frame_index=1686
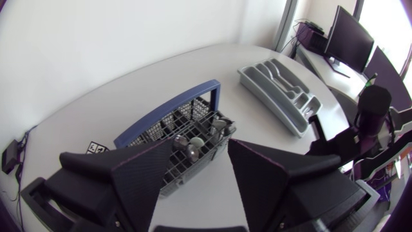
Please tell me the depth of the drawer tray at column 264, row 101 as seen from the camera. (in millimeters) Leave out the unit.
508

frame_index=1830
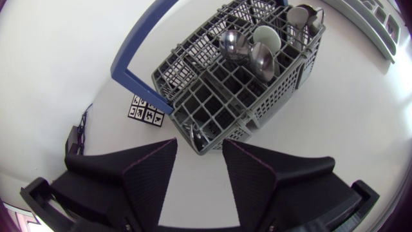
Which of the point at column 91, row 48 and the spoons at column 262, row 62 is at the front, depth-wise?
spoons at column 262, row 62

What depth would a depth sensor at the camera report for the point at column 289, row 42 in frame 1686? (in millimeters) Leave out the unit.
1142

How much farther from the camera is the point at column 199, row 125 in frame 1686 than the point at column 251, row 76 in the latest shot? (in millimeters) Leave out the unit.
172

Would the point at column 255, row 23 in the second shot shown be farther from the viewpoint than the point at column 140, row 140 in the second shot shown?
No

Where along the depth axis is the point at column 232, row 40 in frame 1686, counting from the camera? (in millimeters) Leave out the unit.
885

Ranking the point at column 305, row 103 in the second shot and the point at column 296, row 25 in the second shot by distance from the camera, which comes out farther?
point at column 305, row 103 in the second shot

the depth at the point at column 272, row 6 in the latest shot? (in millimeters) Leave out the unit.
146

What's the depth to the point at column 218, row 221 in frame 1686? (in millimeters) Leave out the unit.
270

